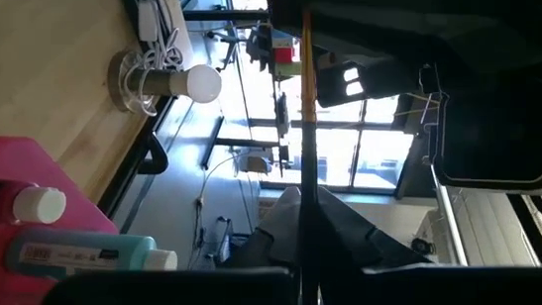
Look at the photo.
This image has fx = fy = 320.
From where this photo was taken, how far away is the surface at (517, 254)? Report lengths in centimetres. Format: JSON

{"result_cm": 308}

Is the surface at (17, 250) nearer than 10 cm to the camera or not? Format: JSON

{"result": false}

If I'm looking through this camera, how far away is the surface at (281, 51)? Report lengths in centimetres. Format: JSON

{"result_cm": 217}

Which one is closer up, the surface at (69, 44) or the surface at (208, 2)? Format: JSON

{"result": "surface at (69, 44)"}

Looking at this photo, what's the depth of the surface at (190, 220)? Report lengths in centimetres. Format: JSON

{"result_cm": 295}

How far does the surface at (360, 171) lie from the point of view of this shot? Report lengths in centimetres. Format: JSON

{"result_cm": 521}

